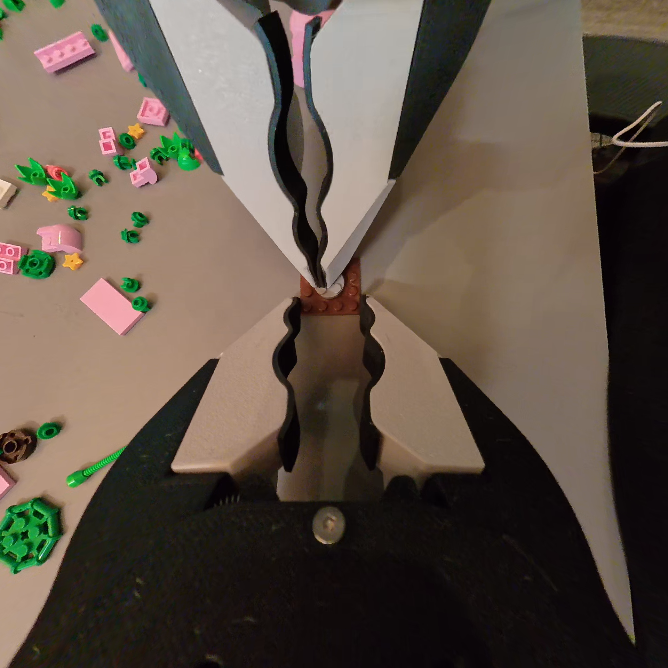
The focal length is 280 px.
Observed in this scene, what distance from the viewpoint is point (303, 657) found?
0.122 ft

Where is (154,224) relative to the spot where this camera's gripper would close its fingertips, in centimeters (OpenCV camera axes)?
(-10.5, -4.9, 1.1)

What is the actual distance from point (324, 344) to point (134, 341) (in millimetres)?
101

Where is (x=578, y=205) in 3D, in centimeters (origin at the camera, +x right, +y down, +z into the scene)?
(14.2, -7.5, 16.3)

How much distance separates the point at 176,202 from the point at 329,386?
141 mm

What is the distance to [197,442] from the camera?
6.8cm

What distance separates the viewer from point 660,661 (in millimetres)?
114

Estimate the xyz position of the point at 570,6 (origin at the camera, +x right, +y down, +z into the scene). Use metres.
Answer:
(0.164, -0.227, 0.194)

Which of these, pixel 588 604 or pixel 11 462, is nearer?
pixel 588 604

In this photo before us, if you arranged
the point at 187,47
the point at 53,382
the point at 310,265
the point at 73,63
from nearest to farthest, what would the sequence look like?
the point at 187,47, the point at 310,265, the point at 53,382, the point at 73,63

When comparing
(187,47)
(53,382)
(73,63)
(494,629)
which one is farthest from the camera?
(73,63)

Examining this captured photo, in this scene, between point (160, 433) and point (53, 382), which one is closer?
point (160, 433)

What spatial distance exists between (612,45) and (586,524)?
1.274ft

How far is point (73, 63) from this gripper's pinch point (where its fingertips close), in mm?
243

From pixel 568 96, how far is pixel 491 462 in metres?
0.242

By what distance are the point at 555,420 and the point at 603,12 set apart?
1.977m

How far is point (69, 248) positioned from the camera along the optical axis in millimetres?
156

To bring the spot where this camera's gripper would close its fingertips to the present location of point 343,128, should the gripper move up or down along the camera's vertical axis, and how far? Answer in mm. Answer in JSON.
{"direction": "up", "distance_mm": 44}

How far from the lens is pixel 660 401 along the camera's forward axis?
4.92 inches

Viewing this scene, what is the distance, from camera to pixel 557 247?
15.9cm

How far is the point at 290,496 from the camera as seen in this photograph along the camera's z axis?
0.133 m

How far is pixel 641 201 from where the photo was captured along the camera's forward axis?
152 millimetres

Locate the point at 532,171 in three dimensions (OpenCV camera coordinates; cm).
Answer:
(11.9, -9.8, 16.9)

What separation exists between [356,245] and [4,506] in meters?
0.205

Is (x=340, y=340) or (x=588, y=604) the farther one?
(x=340, y=340)

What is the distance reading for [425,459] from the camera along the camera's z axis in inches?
2.56

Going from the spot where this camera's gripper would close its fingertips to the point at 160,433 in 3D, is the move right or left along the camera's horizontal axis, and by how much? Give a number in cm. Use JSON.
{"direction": "left", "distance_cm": 4.3}
